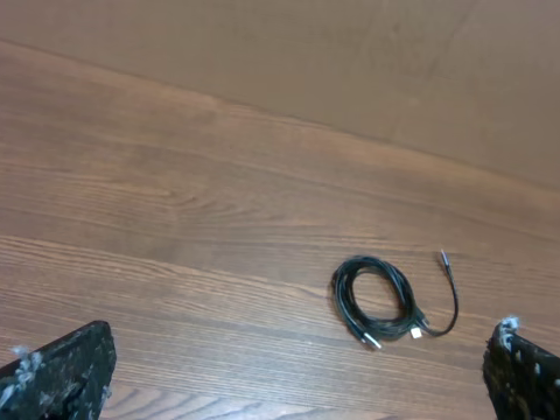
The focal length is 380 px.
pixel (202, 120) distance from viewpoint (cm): 71.3
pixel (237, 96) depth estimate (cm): 76.1
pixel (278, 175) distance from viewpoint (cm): 67.8
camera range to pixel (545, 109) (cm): 71.7
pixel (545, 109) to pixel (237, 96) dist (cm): 61.6
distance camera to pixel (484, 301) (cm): 62.6
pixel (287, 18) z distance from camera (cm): 63.3
